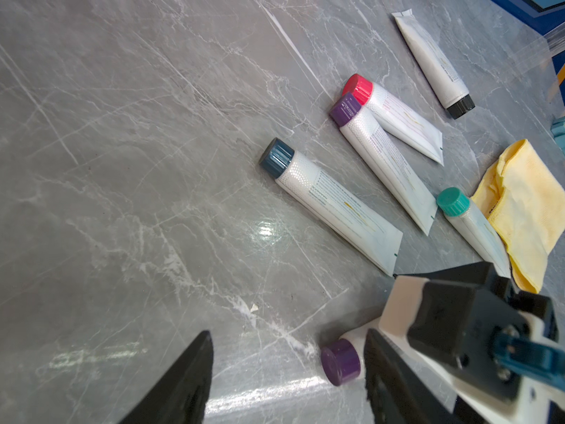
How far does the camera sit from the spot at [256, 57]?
It's about 22.8 cm away.

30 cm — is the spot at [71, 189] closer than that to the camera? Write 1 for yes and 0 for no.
1

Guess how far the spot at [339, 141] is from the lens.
Somewhere near 24.7 cm.

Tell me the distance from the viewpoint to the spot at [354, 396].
Maybe 20.5 cm.

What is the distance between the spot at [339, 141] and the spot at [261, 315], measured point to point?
That's roughly 17.5 cm.

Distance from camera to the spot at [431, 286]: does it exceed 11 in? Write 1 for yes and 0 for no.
0

